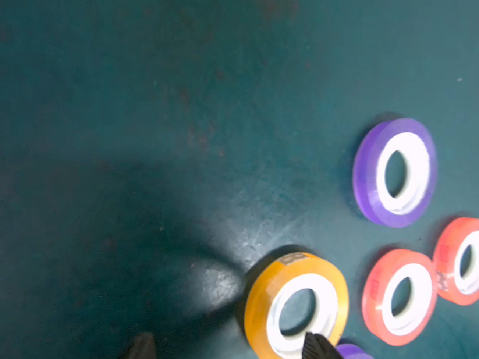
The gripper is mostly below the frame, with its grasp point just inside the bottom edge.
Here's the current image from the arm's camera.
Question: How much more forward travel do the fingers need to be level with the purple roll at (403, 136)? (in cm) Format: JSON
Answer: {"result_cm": 6}

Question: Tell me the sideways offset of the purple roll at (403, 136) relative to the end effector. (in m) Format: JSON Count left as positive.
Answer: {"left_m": -0.09}

